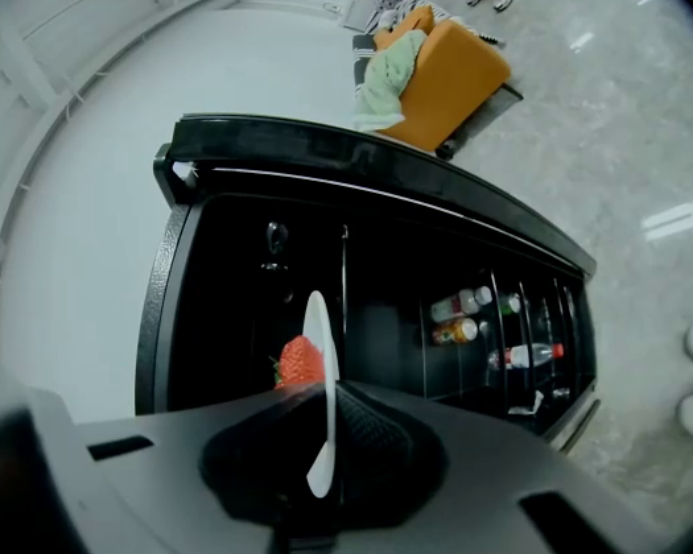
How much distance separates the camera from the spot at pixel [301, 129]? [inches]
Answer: 5.7in.
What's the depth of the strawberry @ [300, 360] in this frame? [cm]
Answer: 12.0cm.
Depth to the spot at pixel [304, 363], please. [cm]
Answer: 12.0cm.
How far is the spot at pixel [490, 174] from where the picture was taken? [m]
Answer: 0.840m.
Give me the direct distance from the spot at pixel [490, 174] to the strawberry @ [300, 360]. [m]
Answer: 1.201m.
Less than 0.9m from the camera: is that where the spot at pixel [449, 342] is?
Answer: Yep.
